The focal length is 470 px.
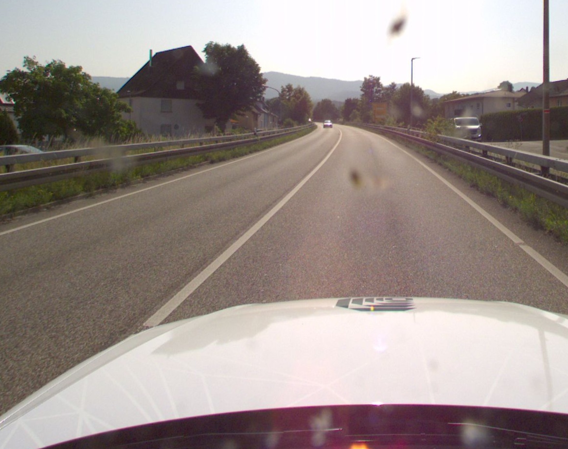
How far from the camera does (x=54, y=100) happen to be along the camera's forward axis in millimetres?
25704

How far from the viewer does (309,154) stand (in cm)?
2160

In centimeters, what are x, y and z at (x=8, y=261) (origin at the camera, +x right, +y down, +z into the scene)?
(-307, 34, 629)

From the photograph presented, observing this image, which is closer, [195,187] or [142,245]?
[142,245]

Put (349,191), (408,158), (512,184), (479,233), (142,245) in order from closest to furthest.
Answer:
(479,233) → (142,245) → (512,184) → (349,191) → (408,158)

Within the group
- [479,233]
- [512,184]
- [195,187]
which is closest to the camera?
[479,233]

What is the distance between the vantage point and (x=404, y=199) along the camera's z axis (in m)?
8.77

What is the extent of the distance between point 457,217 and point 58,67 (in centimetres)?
2454

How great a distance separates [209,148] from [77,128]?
11311 millimetres

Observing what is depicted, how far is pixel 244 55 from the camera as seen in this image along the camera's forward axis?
56.5 metres

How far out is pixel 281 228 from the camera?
697 centimetres

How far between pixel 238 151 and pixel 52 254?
15937 millimetres

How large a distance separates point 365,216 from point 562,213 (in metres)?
2.87

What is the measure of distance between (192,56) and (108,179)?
52.0 metres

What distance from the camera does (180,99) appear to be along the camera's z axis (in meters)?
59.8

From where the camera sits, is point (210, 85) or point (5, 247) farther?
point (210, 85)

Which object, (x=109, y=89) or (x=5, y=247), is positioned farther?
(x=109, y=89)

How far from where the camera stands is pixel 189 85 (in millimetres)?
60079

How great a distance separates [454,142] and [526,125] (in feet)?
108

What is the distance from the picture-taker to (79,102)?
85.6 feet

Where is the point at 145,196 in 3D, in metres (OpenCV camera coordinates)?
(-2.90, -0.67, 10.97)

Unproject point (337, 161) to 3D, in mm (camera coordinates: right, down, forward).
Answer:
(2013, -2244, 17250)

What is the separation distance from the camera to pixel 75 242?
6925mm
